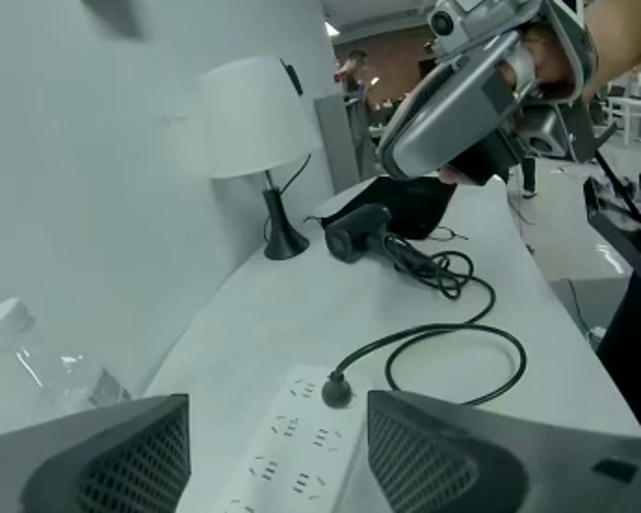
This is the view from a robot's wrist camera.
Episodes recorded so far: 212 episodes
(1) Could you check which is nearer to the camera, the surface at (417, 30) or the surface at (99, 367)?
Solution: the surface at (99, 367)
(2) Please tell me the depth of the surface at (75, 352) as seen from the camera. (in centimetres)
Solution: approximately 23.9cm
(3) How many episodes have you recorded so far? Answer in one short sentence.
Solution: I have recorded 212 episodes so far.
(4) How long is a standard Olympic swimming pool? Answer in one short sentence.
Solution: An Olympic swimming pool is 50 metres long.
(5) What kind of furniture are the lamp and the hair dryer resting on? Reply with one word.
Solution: Table
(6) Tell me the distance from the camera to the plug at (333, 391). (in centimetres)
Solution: approximately 23.8cm
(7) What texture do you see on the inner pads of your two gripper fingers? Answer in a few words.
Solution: A raised grid pattern
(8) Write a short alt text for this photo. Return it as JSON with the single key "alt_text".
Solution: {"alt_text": "A robot gripper's view of a white table with a lamp, a black hair dryer and a power strip with a black plug in it"}
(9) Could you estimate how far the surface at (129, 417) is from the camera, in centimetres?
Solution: approximately 5.9cm
